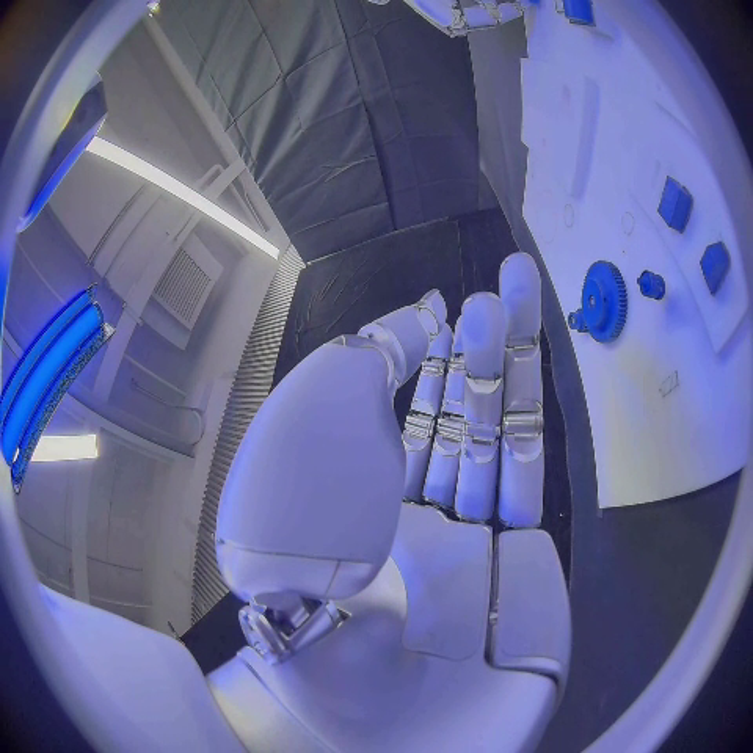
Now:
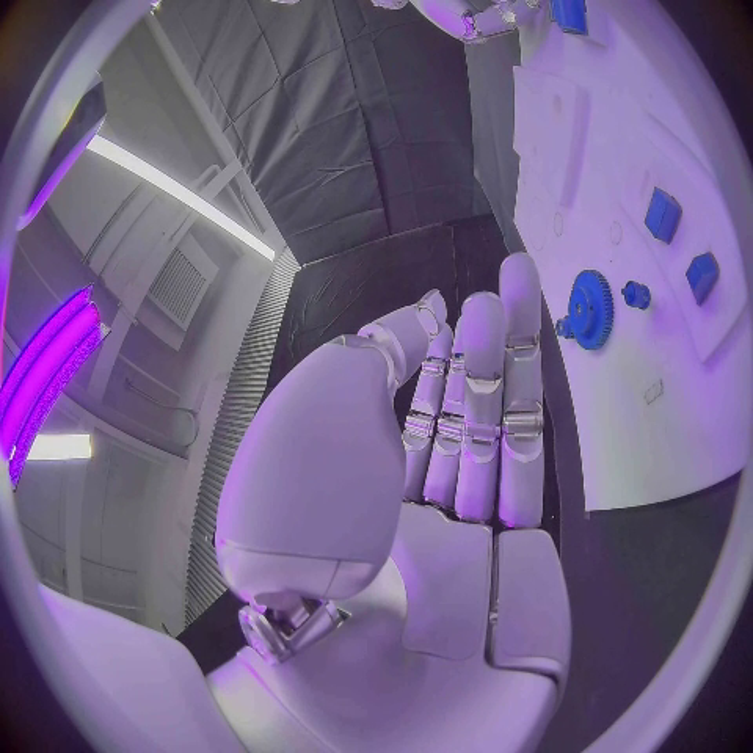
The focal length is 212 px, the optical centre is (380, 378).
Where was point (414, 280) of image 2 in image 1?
[420, 275]
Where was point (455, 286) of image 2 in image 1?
[461, 281]
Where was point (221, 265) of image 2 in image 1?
[226, 265]
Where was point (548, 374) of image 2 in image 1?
[559, 368]
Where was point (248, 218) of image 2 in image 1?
[252, 217]
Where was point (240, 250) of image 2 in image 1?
[245, 248]
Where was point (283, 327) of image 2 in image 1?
[287, 325]
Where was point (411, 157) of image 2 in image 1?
[416, 152]
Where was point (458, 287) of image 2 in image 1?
[465, 283]
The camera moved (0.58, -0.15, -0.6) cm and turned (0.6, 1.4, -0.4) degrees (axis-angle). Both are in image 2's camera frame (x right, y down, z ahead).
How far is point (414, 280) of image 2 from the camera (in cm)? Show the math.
Match in image 1: (420, 275)
Lens distortion: too large to triangulate
Depth by eye ≈ 99.5 cm
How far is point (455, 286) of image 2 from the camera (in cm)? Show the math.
Match in image 1: (461, 281)
Lens distortion: too large to triangulate
Depth by eye ≈ 90.2 cm
